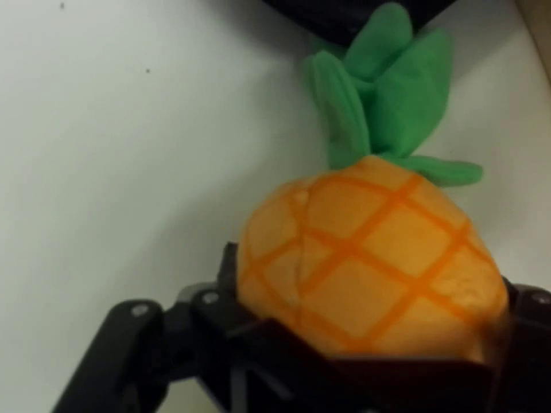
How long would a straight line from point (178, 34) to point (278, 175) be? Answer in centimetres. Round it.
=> They're about 7 cm apart.
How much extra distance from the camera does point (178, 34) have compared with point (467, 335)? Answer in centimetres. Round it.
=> About 7 cm further away.
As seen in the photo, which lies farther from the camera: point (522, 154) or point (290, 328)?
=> Looks like point (522, 154).
